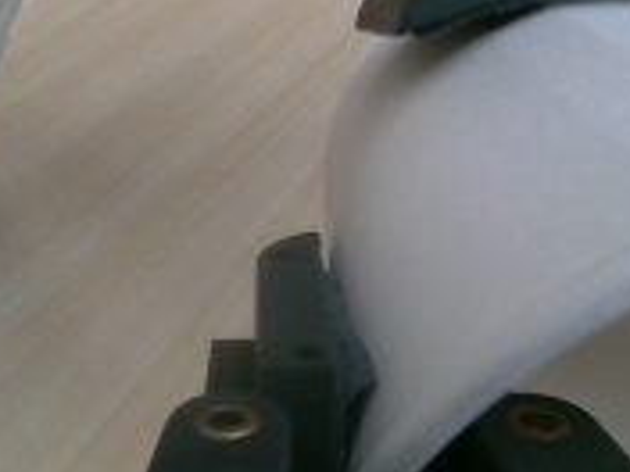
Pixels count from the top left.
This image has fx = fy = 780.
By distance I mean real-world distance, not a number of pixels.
the point at <384, 216> to the point at <69, 16> dist: 19 cm.
the point at <560, 234> ↔ the point at <80, 345> distance: 14 cm.
lens-to-point at <560, 234> distance: 7 cm.
the point at <420, 219> depth (from camera): 9 cm.
distance between the point at <445, 380> and the point at <420, 219>: 2 cm.
the point at <445, 380>/the point at <384, 216> farther from lens: The point at <384, 216>.
